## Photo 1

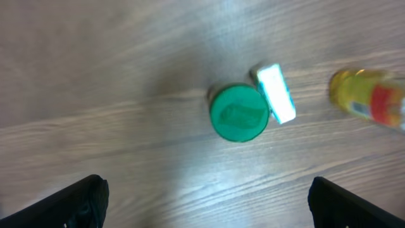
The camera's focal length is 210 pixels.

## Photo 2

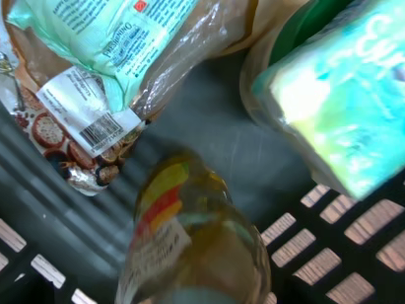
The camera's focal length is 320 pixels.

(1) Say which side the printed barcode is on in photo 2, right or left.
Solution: left
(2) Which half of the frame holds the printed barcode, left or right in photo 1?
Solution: right
